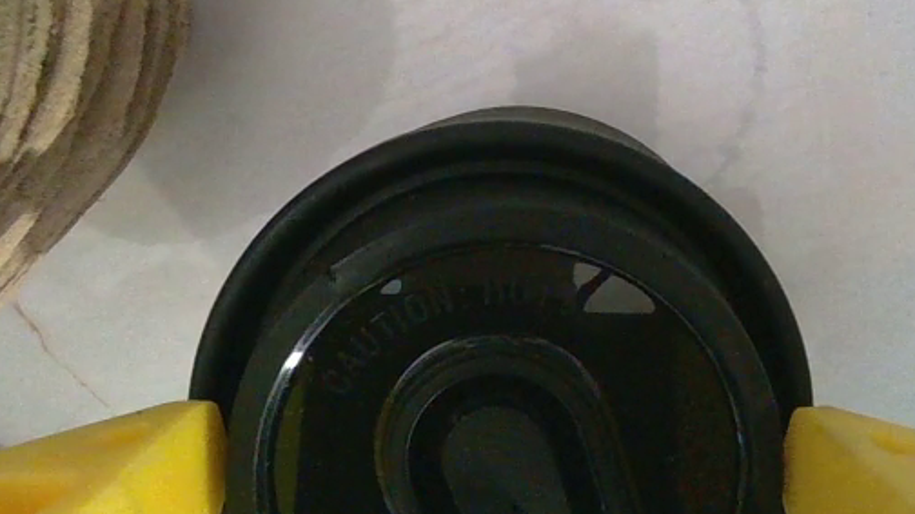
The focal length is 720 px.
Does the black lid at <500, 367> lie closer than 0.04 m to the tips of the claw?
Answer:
yes
